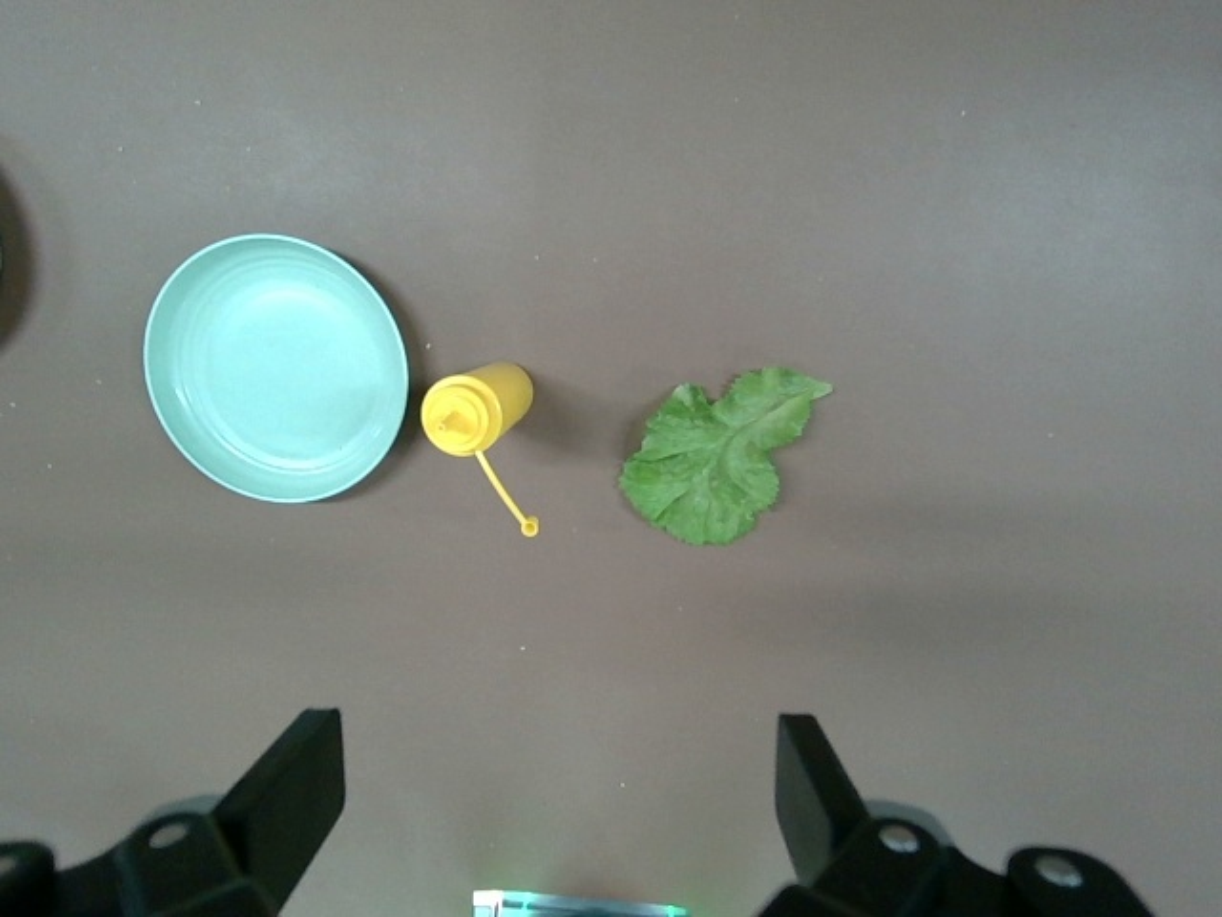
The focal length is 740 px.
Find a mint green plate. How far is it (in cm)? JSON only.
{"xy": [273, 344], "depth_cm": 55.9}
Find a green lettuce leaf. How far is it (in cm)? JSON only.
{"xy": [701, 478], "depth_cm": 56.5}
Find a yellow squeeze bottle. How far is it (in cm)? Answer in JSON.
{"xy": [468, 409], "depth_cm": 41.6}
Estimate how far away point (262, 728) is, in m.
0.637
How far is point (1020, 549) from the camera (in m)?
0.579
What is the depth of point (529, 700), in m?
0.623
